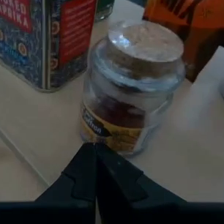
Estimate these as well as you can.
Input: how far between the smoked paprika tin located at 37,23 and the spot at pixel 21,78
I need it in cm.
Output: 4.3 cm
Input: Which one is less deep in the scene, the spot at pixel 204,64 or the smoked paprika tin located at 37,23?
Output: The smoked paprika tin located at 37,23
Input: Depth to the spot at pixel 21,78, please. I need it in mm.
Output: 146 mm
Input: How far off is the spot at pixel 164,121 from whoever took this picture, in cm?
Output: 14.5 cm
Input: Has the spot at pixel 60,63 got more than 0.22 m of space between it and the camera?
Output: No
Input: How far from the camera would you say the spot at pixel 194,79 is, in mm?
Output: 179 mm
